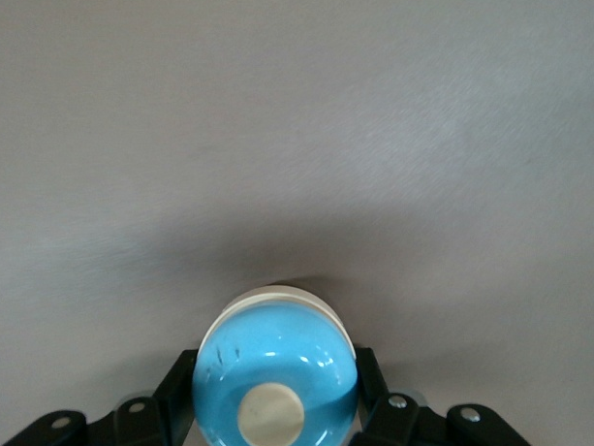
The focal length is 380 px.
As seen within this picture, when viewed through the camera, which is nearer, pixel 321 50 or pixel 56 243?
pixel 321 50

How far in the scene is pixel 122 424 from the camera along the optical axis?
0.104 m

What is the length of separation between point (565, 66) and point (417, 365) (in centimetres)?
13.0

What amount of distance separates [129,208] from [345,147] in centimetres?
9.7

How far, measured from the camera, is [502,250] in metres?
0.147

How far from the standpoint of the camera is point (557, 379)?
0.148 meters

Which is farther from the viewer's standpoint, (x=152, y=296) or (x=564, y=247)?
(x=152, y=296)

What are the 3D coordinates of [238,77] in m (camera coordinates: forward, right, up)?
(0.156, -0.024, 0.060)

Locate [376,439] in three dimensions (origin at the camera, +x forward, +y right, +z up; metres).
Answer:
(0.088, 0.019, -0.052)

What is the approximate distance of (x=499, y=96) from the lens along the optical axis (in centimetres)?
14.4

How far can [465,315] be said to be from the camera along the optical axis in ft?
0.495

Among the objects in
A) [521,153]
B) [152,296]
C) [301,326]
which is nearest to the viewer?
[301,326]

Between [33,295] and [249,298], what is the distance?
0.356 ft

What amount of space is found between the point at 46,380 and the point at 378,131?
0.190m

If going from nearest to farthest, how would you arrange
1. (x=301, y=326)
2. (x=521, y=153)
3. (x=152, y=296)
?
(x=301, y=326) → (x=521, y=153) → (x=152, y=296)

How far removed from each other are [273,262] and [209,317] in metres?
0.038

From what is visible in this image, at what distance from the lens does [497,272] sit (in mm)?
148

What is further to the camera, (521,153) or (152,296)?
(152,296)

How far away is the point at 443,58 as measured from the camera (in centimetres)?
14.6

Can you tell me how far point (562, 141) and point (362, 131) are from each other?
0.076 m

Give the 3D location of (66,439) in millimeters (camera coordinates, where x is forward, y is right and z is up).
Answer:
(98, -61, -57)

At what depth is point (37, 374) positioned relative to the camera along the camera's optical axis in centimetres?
17.7

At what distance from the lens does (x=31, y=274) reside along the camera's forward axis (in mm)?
174
